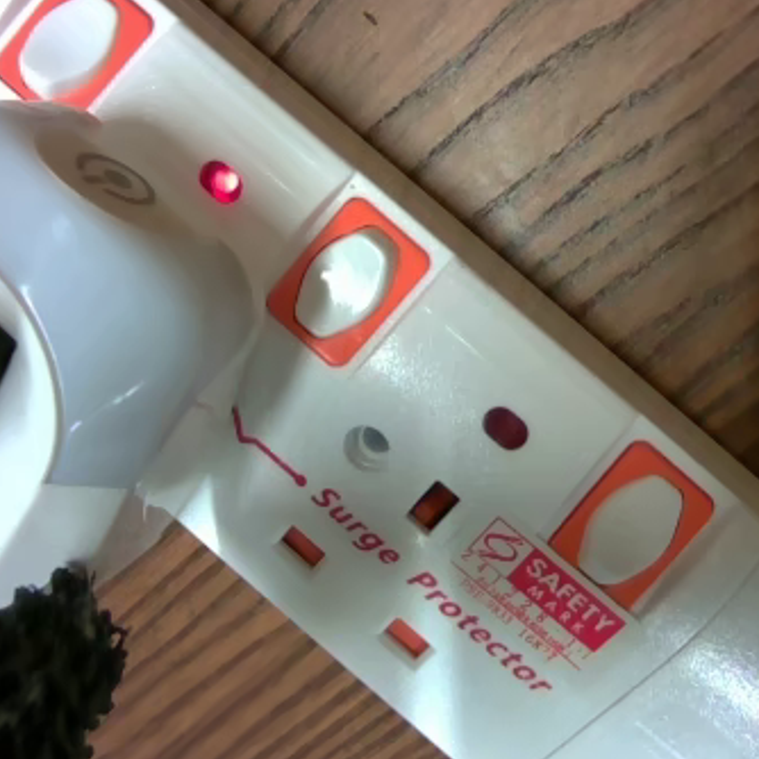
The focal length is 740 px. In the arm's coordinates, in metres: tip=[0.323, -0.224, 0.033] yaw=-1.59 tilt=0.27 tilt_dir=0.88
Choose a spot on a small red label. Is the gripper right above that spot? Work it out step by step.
Small red label: at (546, 587)
Where the gripper would land: (503, 558)
Offset right in the image ≈ 0.006 m
Offset up in the image ≈ -0.004 m
Image right, in the arm's axes = (cos(yaw), sin(yaw)) = (cos(-1.59), sin(-1.59)) = (-0.019, -1.000)
Image up, in the arm's axes = (-sin(yaw), cos(yaw)) = (1.000, -0.019)
Move = offset right × image right + offset up × image up = 0.006 × (-0.019, -1.000) + (-0.004) × (1.000, -0.019) = (-0.004, -0.006) m
New position = tip + move = (0.323, -0.224) + (-0.004, -0.006) = (0.319, -0.230) m
Distance to move = √((-0.004)² + (-0.006)²) = 0.007 m
Lined up (within 0.02 m)? 0.007 < 0.02, so yes
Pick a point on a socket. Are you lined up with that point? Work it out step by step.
Socket: at (446, 489)
Where the gripper would land: (503, 558)
Offset right in the image ≈ -0.009 m
Offset up in the image ≈ 0.010 m
Image right, in the arm's axes = (cos(yaw), sin(yaw)) = (cos(-1.59), sin(-1.59)) = (-0.019, -1.000)
Image up, in the arm's axes = (-sin(yaw), cos(yaw)) = (1.000, -0.019)
Move = offset right × image right + offset up × image up = -0.009 × (-0.019, -1.000) + 0.010 × (1.000, -0.019) = (0.010, 0.009) m
New position = tip + move = (0.323, -0.224) + (0.010, 0.009) = (0.333, -0.215) m
Distance to move = √(0.010² + 0.009²) = 0.013 m
Lined up (within 0.02 m)? 0.013 < 0.02, so yes
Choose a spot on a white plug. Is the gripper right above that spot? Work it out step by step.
White plug: at (37, 376)
Where the gripper would land: (503, 558)
Offset right in the image ≈ -0.046 m
Offset up in the image ≈ 0.034 m
Image right, in the arm's axes = (cos(yaw), sin(yaw)) = (cos(-1.59), sin(-1.59)) = (-0.019, -1.000)
Image up, in the arm's axes = (-sin(yaw), cos(yaw)) = (1.000, -0.019)
Move = offset right × image right + offset up × image up = -0.046 × (-0.019, -1.000) + 0.034 × (1.000, -0.019) = (0.035, 0.045) m
New position = tip + move = (0.323, -0.224) + (0.035, 0.045) = (0.358, -0.179) m
Distance to move = √(0.035² + 0.045²) = 0.057 m
Lined up (within 0.02 m)? 0.057 ≥ 0.02, so no
